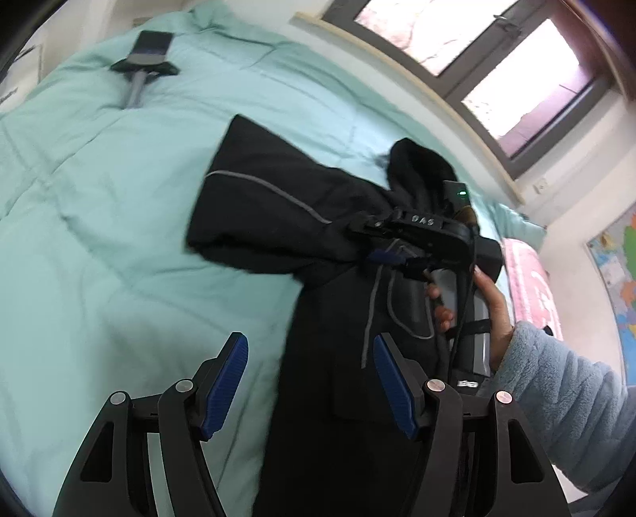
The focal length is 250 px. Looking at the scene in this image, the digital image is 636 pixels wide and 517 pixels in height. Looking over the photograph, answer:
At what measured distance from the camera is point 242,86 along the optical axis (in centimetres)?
41.6

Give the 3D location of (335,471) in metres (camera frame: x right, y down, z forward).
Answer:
(0.017, 0.177, 0.158)

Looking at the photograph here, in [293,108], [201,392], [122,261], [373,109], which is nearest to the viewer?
[201,392]

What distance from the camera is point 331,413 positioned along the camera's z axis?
0.196 metres

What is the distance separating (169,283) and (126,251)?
0.057 metres

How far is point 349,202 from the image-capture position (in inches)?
13.25

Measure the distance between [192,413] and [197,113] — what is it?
16.66 inches

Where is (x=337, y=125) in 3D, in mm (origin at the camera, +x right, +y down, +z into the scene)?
(54, -351, 529)

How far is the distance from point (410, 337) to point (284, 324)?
0.605ft

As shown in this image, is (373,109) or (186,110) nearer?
(186,110)

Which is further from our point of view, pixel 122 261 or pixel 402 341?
pixel 402 341

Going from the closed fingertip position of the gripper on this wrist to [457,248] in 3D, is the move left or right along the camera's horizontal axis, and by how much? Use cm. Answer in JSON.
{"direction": "right", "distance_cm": 11.1}

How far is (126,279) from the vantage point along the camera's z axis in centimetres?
17.2

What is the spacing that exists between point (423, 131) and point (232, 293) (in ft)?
3.096

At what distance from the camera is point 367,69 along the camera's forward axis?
682 millimetres

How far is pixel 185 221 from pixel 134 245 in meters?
0.062

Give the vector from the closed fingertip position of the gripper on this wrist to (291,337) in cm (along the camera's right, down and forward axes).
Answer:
(-2.2, 3.1, 9.8)

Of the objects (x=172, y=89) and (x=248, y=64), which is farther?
(x=248, y=64)

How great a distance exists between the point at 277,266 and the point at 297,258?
0.024 m

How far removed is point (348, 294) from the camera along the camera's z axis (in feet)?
0.933

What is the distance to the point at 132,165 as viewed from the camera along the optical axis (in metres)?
0.219

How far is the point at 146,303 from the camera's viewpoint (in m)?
0.172

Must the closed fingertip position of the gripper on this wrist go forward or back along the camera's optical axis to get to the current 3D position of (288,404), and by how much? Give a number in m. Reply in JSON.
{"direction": "forward", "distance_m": 0.055}

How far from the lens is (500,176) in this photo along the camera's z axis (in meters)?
0.862

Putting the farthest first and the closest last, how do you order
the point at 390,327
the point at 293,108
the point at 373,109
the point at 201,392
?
the point at 373,109 → the point at 293,108 → the point at 390,327 → the point at 201,392

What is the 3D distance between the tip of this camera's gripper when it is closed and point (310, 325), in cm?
11.6

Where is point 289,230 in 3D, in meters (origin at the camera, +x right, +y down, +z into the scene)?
(-0.027, -0.039, 0.254)
